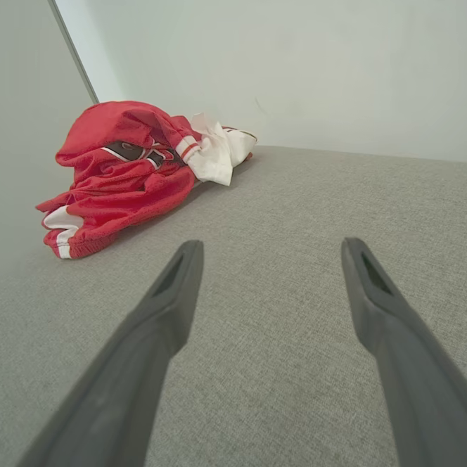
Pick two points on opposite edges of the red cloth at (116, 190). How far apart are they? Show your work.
True span ≈ 16.2 cm
Edges: (93, 252), (149, 104)
Apparent span = √((149 - 93)² + (252 - 104)²) = 158 px
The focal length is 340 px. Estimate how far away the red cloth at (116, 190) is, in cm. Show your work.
Distance = focal length × true span / apparent span = 340 × 16.2 / 158 = 34.9 cm
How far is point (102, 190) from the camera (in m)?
0.350
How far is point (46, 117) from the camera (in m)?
0.888
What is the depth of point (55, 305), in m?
0.298
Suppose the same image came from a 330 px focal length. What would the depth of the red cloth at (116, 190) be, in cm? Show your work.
Distance = focal length × true span / apparent span = 330 × 16.2 / 158 = 33.8 cm
